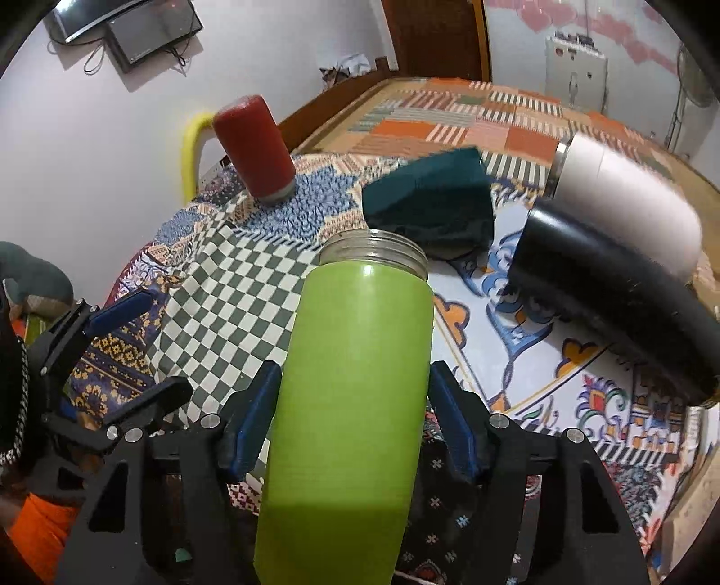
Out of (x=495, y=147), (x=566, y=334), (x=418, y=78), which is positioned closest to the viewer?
(x=566, y=334)

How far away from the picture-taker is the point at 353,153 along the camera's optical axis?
0.67 meters

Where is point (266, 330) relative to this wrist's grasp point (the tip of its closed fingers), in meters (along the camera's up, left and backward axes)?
(0.012, 0.066, -0.075)

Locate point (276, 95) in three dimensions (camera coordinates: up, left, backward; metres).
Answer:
(1.155, 0.431, -1.230)

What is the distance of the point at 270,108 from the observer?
1242 mm

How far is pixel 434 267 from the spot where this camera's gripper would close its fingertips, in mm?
108

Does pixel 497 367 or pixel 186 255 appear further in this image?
pixel 186 255

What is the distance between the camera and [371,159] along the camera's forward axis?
1.008 ft

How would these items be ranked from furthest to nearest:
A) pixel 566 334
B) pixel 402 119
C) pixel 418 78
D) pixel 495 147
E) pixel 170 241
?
pixel 418 78 → pixel 402 119 → pixel 495 147 → pixel 170 241 → pixel 566 334

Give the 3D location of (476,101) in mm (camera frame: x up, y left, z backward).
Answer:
(697, -440, -727)

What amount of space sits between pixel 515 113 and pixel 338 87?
2.065 ft

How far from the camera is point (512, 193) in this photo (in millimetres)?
221

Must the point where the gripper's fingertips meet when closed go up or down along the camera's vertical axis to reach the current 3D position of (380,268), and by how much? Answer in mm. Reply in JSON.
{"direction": "up", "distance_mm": 47}

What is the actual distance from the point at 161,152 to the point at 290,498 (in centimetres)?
130.4

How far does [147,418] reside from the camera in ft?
0.30

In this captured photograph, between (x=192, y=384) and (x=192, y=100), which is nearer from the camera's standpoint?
(x=192, y=384)

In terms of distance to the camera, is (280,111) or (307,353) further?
(280,111)

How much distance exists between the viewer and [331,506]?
0.07 m

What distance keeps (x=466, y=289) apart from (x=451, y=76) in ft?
8.85

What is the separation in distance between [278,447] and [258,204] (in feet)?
0.96

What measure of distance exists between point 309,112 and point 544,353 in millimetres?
918

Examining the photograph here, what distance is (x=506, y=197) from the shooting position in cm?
22.0

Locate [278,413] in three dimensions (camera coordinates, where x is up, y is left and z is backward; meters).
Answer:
(-0.043, 0.027, -0.094)

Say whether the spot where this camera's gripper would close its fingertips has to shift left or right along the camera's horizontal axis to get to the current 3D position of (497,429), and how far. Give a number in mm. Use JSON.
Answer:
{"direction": "right", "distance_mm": 40}

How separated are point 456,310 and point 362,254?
0.10 meters

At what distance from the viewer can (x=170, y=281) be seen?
25.9 cm

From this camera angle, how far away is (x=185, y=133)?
90.6 centimetres
